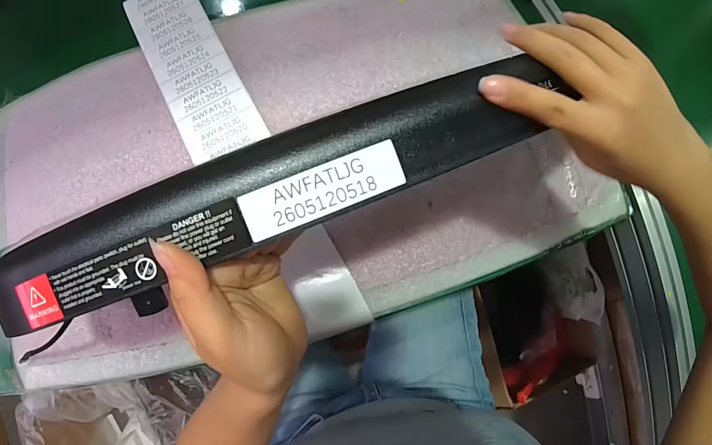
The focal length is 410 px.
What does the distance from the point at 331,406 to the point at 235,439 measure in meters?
0.280

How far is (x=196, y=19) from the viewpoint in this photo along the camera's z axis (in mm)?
355

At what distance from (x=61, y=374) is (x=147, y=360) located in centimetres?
10.5

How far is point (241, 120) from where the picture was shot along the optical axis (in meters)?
0.359

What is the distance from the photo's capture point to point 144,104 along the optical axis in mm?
352

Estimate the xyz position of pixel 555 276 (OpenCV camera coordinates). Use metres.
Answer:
(0.554, 0.153, 1.028)

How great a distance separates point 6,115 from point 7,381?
0.319m

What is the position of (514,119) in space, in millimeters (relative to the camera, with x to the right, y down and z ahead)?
(78, -49, 183)

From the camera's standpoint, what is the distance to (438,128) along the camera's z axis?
17.8 centimetres

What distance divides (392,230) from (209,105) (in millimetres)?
206

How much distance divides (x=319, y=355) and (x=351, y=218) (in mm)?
298

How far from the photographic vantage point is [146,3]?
34.1 cm

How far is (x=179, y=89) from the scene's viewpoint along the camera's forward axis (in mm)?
354

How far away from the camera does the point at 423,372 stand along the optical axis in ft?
1.777

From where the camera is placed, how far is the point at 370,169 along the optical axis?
0.570ft

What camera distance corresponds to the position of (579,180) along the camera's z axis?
1.241ft

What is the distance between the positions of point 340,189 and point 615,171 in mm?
154

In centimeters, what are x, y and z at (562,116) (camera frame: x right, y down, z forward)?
(10.1, -4.9, 17.5)
